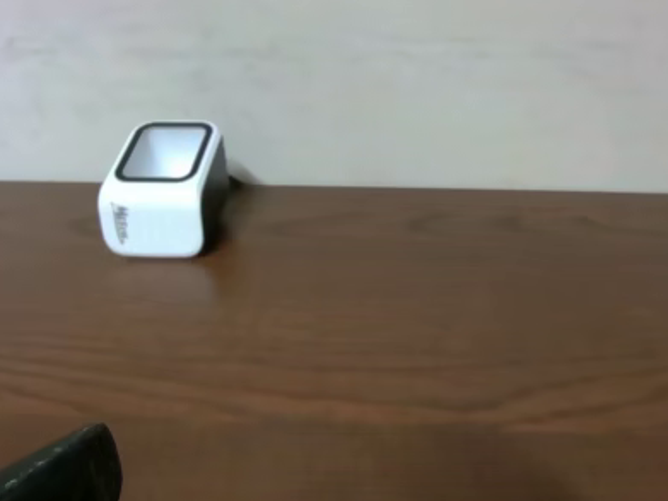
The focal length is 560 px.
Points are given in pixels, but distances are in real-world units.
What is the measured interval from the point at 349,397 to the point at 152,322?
16.6cm

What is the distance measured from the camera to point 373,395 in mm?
335

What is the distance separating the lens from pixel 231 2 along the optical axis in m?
0.534

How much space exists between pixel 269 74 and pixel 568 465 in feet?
1.469

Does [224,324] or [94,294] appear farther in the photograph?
[94,294]

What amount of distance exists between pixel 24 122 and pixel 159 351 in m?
0.381

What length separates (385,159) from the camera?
597 mm

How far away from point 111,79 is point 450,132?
348 millimetres

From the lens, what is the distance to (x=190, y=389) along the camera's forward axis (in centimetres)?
35.2

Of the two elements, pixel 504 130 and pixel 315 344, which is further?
pixel 504 130

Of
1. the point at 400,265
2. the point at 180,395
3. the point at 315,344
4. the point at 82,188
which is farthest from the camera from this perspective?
the point at 82,188

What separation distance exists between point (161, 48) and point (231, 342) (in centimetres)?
33.1

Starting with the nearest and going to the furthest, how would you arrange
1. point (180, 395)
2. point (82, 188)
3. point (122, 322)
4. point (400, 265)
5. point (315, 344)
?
point (180, 395) < point (315, 344) < point (122, 322) < point (400, 265) < point (82, 188)

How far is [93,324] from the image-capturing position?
16.50 inches

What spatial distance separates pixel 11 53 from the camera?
592 mm

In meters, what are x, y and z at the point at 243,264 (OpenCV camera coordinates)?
(-0.075, 0.012, 0.481)

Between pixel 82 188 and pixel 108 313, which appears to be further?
pixel 82 188

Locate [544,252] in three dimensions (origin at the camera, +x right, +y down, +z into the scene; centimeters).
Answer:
(18.5, 0.1, 47.1)

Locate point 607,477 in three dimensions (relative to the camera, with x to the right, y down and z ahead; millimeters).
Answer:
(142, 118, 269)

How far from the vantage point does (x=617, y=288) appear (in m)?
0.416

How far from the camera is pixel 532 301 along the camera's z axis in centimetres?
40.7

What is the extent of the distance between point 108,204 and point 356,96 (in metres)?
0.255

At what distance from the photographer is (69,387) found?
362 millimetres
